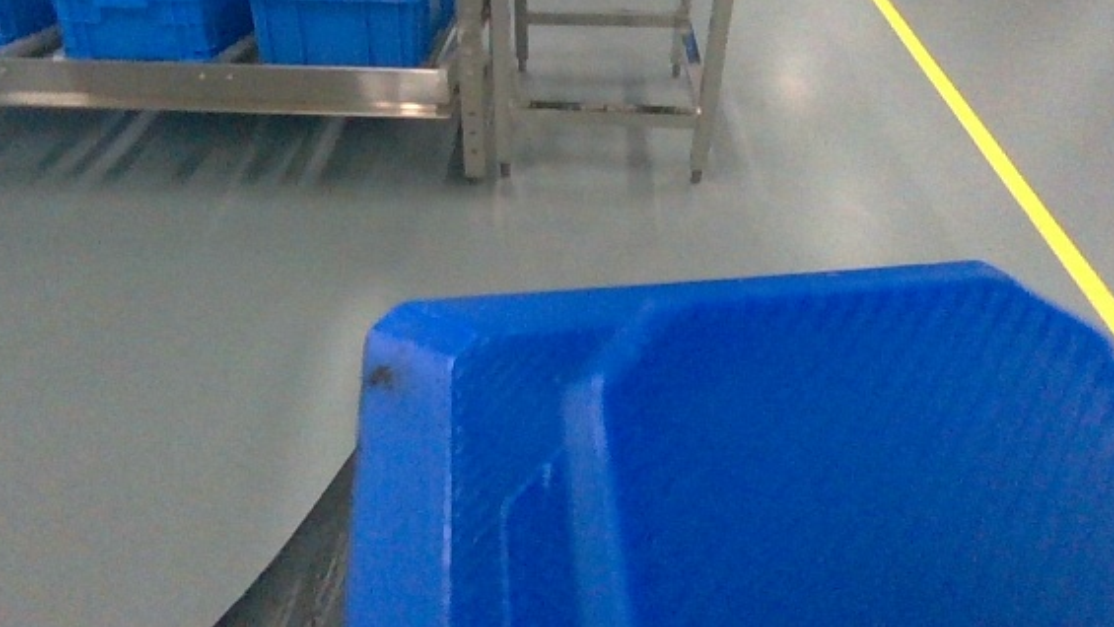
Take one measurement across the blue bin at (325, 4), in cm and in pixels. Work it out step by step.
True span: about 39.0 cm
Edges: (251, 4), (444, 4)
Span in the image = 444 - 251 = 193 px
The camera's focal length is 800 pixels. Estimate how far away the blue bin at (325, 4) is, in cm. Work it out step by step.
Depth = focal length * true span / span in the image = 800 * 39.0 / 193 = 161.7 cm
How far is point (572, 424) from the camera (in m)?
0.068
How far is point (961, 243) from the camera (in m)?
1.771
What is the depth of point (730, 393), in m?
0.071
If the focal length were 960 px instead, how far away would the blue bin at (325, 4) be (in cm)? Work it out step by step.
Depth = focal length * true span / span in the image = 960 * 39.0 / 193 = 194.0 cm
